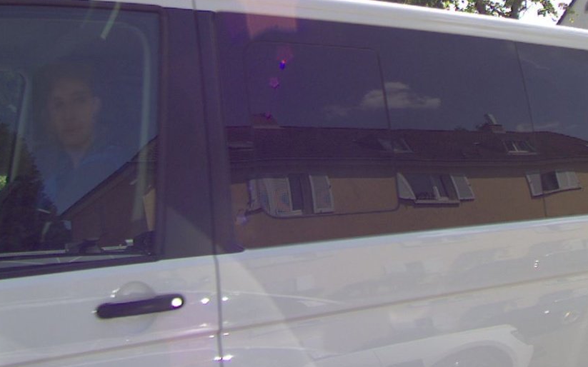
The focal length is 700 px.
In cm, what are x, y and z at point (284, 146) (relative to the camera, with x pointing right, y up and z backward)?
(-3, 11, -225)

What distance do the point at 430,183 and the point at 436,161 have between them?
0.08 meters

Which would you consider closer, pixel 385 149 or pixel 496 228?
pixel 385 149

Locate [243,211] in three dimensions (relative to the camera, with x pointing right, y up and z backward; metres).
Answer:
(-0.17, -0.09, -2.29)

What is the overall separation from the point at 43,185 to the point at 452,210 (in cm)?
120

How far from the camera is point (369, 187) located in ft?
6.30

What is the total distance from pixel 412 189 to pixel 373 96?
278mm

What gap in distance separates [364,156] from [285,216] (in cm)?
32

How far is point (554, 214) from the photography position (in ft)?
7.39

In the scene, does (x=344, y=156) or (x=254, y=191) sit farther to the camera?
(x=254, y=191)

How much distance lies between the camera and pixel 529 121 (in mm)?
2307

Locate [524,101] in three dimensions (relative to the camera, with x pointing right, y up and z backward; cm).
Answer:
(76, 26, -237)

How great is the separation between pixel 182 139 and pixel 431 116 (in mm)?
823

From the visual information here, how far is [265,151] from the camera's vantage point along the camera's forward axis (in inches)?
89.4

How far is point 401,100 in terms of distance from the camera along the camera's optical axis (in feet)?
6.85

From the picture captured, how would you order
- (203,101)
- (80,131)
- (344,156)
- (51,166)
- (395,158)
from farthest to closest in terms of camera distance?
(344,156) → (395,158) → (203,101) → (80,131) → (51,166)

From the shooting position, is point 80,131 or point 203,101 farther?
point 203,101

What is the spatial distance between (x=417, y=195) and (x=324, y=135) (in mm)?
627

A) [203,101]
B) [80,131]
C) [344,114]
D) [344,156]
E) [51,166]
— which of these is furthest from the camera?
[344,114]

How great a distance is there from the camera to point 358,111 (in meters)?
2.10

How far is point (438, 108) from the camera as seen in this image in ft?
7.01

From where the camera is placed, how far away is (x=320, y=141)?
2453 millimetres

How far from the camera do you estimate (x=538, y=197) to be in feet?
7.41
